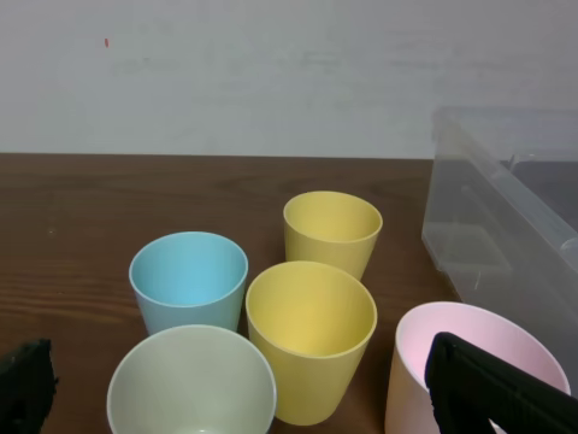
The pink cup near <485, 329> is the target; the vertical direction the container near <520, 223> needs to travel in the image is down.
The gripper lines up with the pink cup near <485, 329> by moving to the right.
the way the container near <520, 223> has to move sideways to be horizontally centred in the shot: left.
